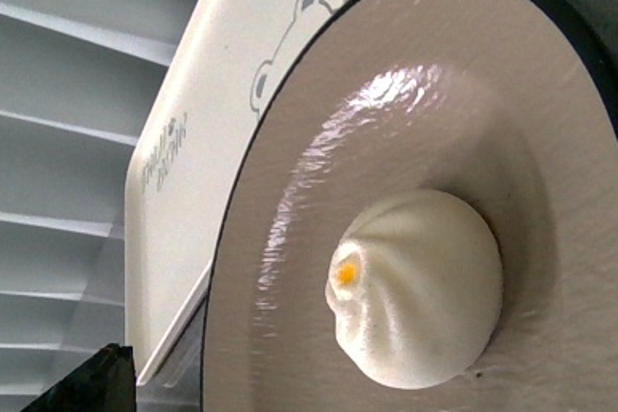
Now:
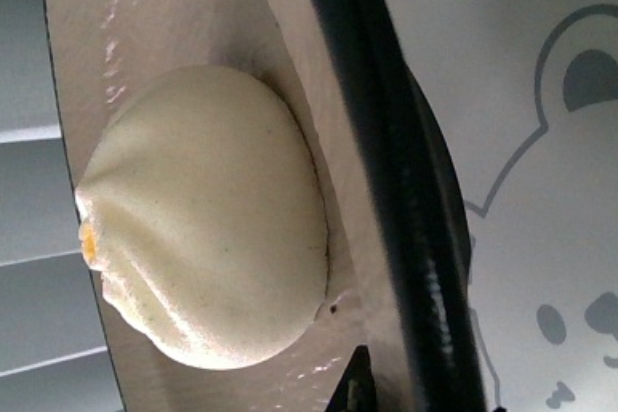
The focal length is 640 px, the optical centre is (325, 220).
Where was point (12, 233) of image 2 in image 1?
[19, 87]
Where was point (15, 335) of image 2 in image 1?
out of view
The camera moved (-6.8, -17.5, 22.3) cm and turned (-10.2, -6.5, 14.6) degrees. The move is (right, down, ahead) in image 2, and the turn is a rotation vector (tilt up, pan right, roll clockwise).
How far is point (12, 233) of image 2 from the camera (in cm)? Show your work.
Match in image 1: (19, 87)
Lens distortion: small
Without the rotation = (19, 87) rotated by (10.2, 6.5, -14.6) degrees = (55, 47)
Disparity in y = 47 − 233 = -186 px
Pixels from centre = 47 − 220 = -173 px
Depth = (focal length × move down − pixels from centre × move ahead) / disparity = (640 × (-17.5) − (-173) × 22.3) / (-186) = (-11200 − (-3857.9)) / (-186) = -7342.1 / (-186) = 39.5 cm
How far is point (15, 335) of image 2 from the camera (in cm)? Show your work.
Match in image 1: out of view, so can't triangulate
Estimated depth ≈ 50.5 cm
